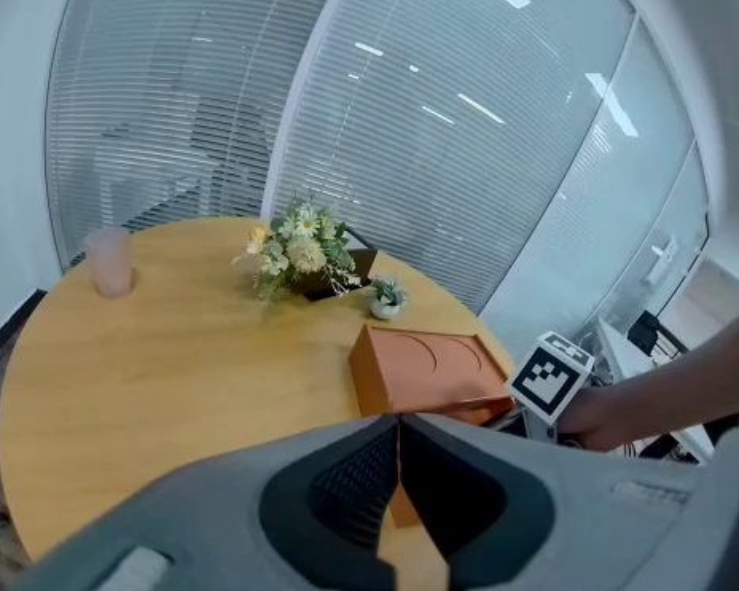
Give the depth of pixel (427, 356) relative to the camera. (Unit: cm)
36.6 centimeters

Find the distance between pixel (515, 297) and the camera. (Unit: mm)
1178 millimeters

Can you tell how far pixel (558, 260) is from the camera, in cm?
106.7 centimeters

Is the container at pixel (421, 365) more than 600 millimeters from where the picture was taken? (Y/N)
N

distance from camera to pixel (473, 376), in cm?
35.8 centimeters

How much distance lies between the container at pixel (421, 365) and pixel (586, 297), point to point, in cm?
171.9 centimeters

